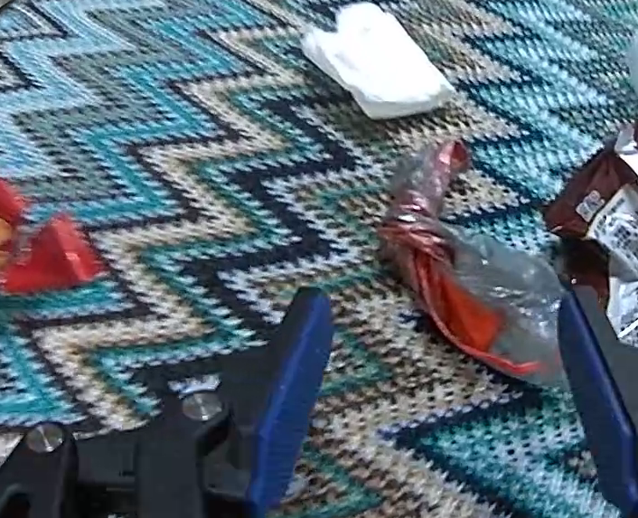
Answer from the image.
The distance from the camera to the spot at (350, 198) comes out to 8.6 inches.
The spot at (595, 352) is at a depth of 3.6 inches.
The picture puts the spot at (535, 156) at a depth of 9.2 inches.
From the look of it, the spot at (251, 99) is 9.7 inches from the camera.
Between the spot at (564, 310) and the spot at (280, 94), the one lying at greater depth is the spot at (280, 94).
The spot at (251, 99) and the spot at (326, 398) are 5.5 inches apart.
